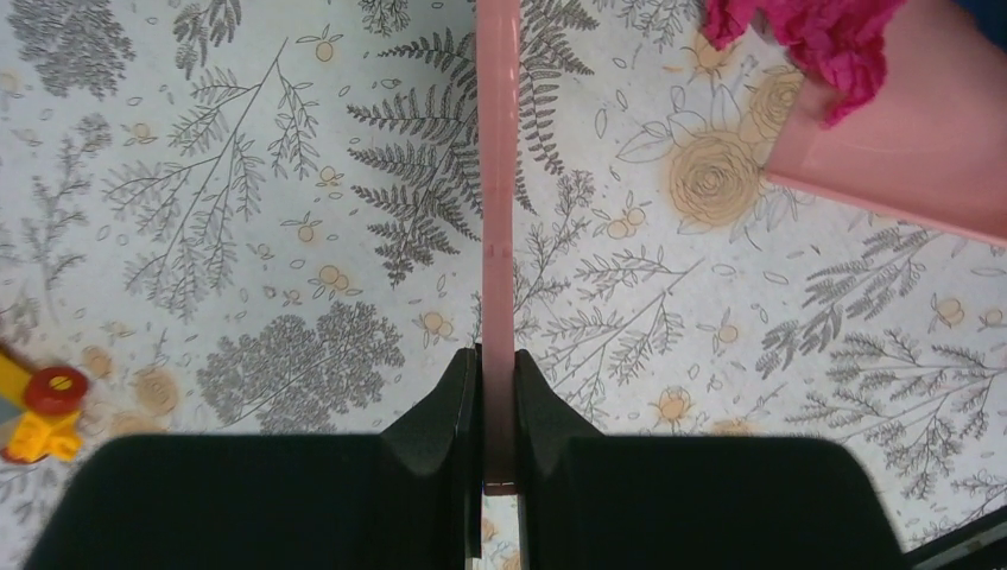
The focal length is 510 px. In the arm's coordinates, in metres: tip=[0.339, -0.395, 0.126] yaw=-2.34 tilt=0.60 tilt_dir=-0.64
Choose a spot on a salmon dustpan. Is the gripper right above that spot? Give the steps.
Salmon dustpan: pixel (907, 160)
Going straight down, the gripper lands at: (520, 267)
Offset right in the image ≈ 0.170 m
Offset up in the image ≈ 0.055 m
Image right, in the arm's axes = (cos(yaw), sin(yaw)) = (cos(-2.34), sin(-2.34)) = (-0.696, -0.718)
Image up, in the arm's axes = (-sin(yaw), cos(yaw)) = (0.718, -0.696)
Move = offset right × image right + offset up × image up = 0.170 × (-0.696, -0.718) + 0.055 × (0.718, -0.696) = (-0.079, -0.160) m
Target = tip + move = (0.339, -0.395) + (-0.079, -0.160) = (0.260, -0.555) m
Distance to move = √((-0.079)² + (-0.160)²) = 0.178 m
Lined up (within 0.02 m)? 0.178 ≥ 0.02, so no
